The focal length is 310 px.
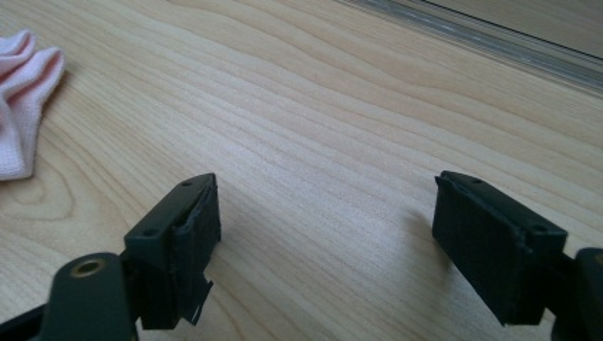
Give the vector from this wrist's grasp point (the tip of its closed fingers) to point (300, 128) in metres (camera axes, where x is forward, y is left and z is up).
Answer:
(0.013, 0.009, 0.023)

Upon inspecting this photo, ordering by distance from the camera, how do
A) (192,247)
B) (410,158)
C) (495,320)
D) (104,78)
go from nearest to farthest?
1. (192,247)
2. (495,320)
3. (410,158)
4. (104,78)

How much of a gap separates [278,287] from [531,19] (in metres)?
0.18

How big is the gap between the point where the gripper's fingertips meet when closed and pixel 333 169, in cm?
0.8

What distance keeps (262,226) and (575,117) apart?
0.14 metres

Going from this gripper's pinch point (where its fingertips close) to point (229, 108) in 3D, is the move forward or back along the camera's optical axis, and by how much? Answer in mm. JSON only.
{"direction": "forward", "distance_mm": 18}

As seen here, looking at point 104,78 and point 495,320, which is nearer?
point 495,320

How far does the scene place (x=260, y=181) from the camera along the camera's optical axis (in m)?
0.11

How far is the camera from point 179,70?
0.465ft

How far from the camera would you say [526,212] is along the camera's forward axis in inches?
2.62

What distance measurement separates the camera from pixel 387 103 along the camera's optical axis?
13.2 centimetres

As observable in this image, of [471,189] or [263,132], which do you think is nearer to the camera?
[471,189]

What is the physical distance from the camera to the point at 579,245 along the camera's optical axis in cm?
10.1

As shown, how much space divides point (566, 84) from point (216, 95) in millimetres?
155

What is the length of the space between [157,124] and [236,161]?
0.04 metres

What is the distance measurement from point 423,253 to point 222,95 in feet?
0.33

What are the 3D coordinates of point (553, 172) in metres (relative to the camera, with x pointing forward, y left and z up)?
(0.115, -0.095, -0.001)

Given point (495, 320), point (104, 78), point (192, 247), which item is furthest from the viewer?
point (104, 78)

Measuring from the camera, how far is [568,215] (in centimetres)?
10.6

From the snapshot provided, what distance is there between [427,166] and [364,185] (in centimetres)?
2.6

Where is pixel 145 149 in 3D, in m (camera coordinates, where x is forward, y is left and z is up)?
(0.120, 0.060, 0.008)

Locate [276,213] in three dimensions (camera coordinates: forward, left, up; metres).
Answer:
(0.107, 0.008, -0.015)

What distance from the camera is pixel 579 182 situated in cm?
11.3

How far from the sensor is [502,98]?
133 mm

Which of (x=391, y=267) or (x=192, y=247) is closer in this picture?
(x=192, y=247)

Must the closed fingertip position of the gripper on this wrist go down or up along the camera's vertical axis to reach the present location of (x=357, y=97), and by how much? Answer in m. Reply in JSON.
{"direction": "up", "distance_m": 0.038}

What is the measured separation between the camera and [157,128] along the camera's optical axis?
125 millimetres
